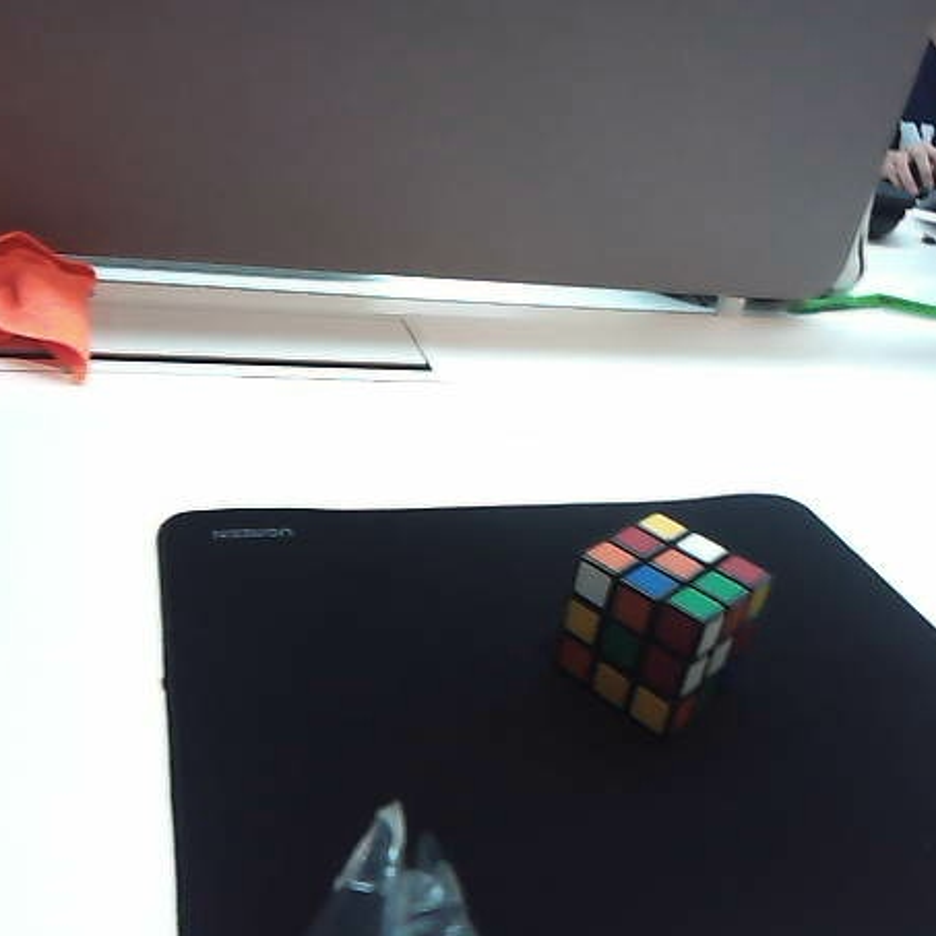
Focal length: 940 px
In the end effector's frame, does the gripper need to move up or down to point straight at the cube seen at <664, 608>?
down
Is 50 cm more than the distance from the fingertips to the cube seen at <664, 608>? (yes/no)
yes
